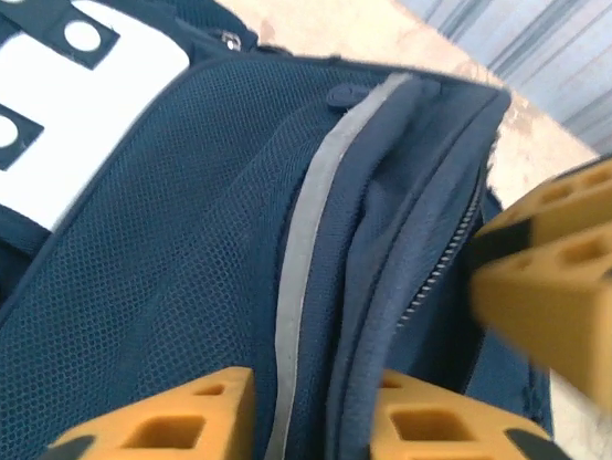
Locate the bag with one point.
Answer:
[162, 238]

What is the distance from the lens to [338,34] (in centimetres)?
38.6

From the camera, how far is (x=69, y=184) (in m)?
0.160

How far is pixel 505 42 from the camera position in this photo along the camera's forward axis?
19.35 inches

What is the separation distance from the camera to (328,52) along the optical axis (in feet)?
1.216

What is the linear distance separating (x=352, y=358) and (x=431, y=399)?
0.018m

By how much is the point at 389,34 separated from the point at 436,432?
411 millimetres

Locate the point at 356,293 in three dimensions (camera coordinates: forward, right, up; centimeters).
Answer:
(7.5, 0.9, -1.1)

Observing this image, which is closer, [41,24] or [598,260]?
[598,260]

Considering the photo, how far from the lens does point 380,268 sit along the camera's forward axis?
7.1cm

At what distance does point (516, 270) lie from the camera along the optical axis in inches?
4.34

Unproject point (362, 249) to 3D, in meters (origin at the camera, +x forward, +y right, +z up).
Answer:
(0.081, 0.011, -0.004)

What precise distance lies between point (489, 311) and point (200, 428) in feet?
0.276

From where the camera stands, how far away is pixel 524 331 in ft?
0.359

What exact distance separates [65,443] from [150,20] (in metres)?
0.202

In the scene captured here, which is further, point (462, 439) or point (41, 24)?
point (41, 24)

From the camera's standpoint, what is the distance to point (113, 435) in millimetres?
64

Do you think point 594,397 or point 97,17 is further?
point 97,17
